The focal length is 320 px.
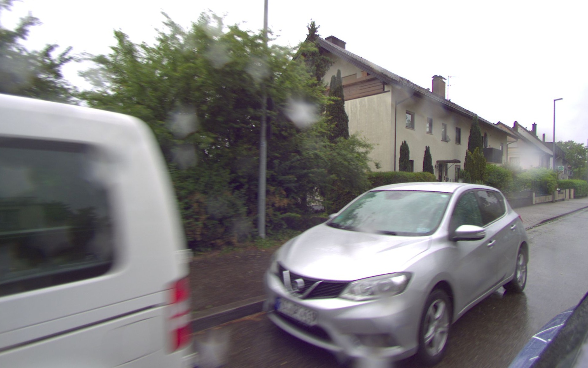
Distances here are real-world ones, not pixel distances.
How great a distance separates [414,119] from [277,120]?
1450 cm

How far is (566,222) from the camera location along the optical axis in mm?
12924

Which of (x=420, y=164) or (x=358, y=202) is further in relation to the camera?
(x=420, y=164)

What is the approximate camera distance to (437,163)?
21878mm

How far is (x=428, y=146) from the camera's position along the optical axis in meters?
18.9

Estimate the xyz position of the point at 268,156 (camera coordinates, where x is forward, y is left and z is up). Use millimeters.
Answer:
(8067, 671, 684)

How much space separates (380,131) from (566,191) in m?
26.6

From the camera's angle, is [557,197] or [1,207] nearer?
[1,207]

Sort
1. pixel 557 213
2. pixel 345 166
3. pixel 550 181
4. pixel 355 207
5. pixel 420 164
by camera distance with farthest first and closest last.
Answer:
1. pixel 550 181
2. pixel 420 164
3. pixel 557 213
4. pixel 345 166
5. pixel 355 207

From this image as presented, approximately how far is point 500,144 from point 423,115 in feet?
61.7

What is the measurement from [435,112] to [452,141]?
11.7 feet

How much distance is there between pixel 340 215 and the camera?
4.16 m

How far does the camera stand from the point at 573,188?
37.2 metres

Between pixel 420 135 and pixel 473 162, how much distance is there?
3397 mm

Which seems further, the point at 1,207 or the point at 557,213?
the point at 557,213

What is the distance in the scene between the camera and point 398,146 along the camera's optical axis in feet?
59.4

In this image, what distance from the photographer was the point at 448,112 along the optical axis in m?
23.3

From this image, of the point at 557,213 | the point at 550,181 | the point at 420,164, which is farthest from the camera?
the point at 550,181

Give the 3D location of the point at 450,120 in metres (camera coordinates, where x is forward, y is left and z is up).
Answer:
(23.56, -11.59, 4.51)

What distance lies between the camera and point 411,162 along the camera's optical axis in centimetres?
1714

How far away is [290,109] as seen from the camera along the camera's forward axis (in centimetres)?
714

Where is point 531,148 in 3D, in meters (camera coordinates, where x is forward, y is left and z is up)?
(46.88, -34.85, 4.95)

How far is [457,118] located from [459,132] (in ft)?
5.46
